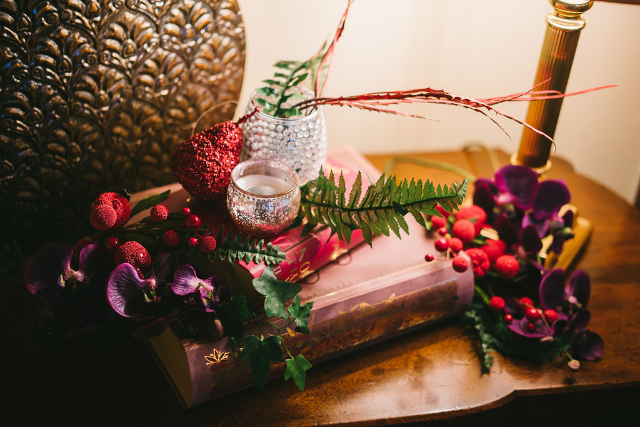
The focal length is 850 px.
Seen from the camera, the floral arrangement @ (519, 269) lies at a depth of 718 millimeters.
The camera sees the pink book @ (336, 313) at a depth of 648 millimeters.
At full length, the pink book @ (336, 313) measures close to 249 millimeters.
The physical width of the green foliage sprig @ (373, 204) comes out to 47 millimeters.
